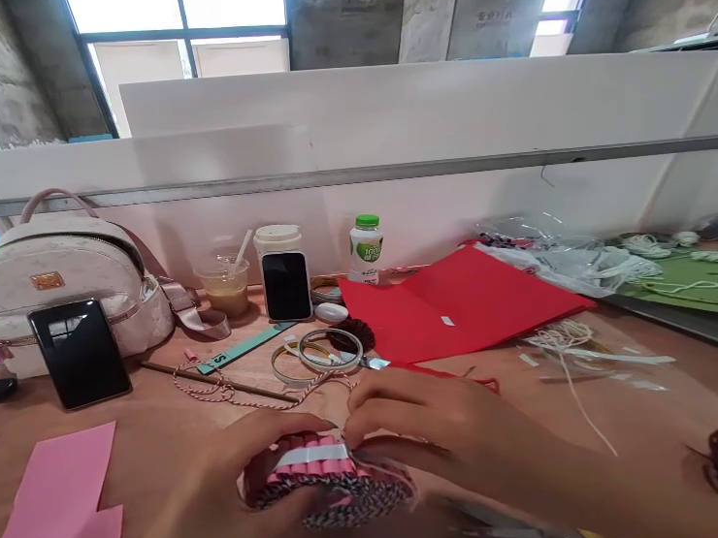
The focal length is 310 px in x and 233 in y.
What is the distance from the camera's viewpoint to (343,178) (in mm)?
533

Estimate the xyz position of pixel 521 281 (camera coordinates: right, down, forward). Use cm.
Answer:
(25.7, 2.2, 63.6)

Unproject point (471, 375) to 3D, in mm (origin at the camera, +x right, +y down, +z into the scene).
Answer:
(126, 172, 460)

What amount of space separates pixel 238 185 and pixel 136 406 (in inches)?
17.38

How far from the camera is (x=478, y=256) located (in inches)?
27.33

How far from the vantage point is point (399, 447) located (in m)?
0.23

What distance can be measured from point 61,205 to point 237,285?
13.46 inches

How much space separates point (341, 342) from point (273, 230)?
24.9 centimetres

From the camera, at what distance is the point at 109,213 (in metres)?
0.46

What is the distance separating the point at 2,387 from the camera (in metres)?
0.32

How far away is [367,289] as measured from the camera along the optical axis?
611 millimetres

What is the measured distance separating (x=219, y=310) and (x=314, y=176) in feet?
1.15

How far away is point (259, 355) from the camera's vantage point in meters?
0.44

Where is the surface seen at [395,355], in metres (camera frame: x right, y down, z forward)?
(0.040, 0.155, 0.473)

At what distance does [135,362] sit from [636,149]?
1053 millimetres

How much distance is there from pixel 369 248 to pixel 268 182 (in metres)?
0.24

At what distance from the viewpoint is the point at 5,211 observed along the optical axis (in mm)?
347

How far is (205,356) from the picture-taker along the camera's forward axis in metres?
0.42
